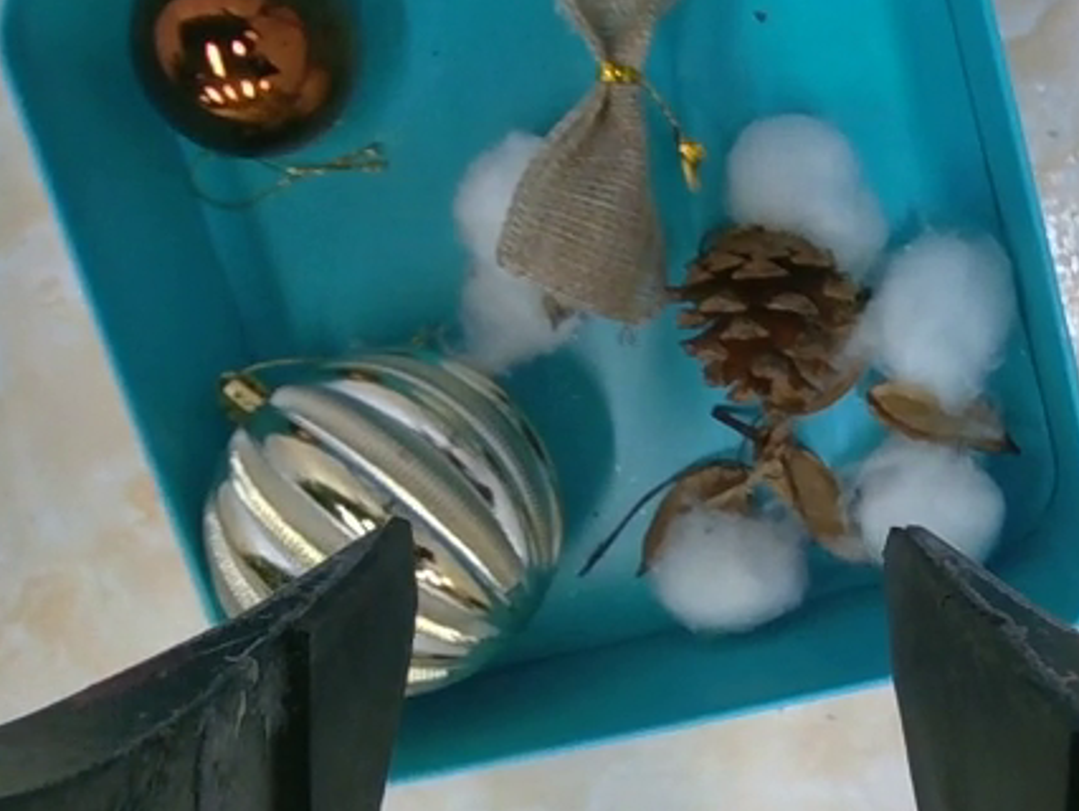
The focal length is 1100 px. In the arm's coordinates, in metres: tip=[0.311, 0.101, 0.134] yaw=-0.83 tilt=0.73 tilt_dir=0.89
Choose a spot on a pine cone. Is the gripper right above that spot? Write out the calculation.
Pine cone: at (768, 297)
Going straight down, the gripper lands at: (719, 408)
Offset right in the image ≈ 0.013 m
Offset up in the image ≈ 0.029 m
Image right, in the arm's axes = (cos(yaw), sin(yaw)) = (cos(-0.83), sin(-0.83)) = (0.675, -0.738)
Image up, in the arm's axes = (-sin(yaw), cos(yaw)) = (0.738, 0.675)
Move = offset right × image right + offset up × image up = 0.013 × (0.675, -0.738) + 0.029 × (0.738, 0.675) = (0.030, 0.010) m
Target = tip + move = (0.311, 0.101) + (0.030, 0.010) = (0.341, 0.111) m
Distance to move = √(0.030² + 0.010²) = 0.032 m
Lined up (within 0.02 m)? 0.032 ≥ 0.02, so no
